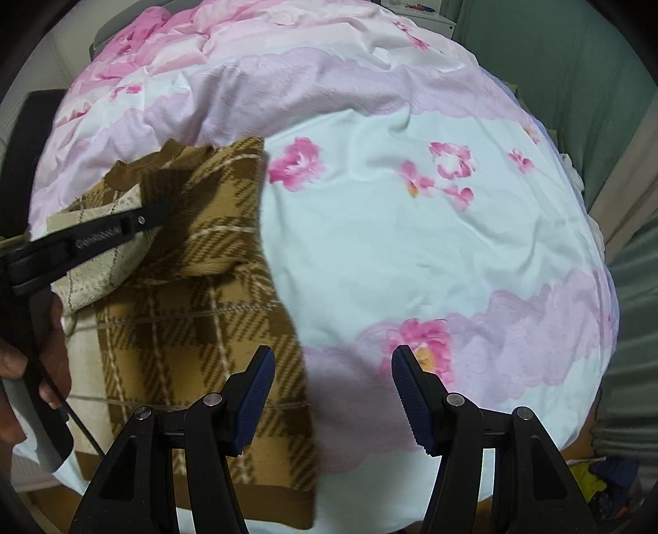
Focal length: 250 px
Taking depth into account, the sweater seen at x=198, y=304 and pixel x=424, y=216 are 24.2cm apart.
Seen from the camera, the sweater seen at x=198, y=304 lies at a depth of 22.1cm.
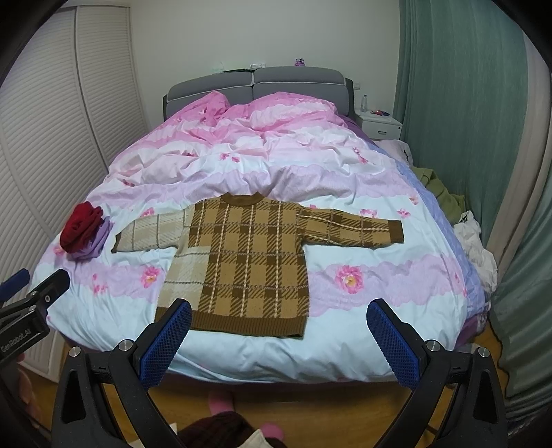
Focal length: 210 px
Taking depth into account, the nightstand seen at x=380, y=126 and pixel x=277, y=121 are 147.4cm apart.
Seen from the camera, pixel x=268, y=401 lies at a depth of 69.3cm.
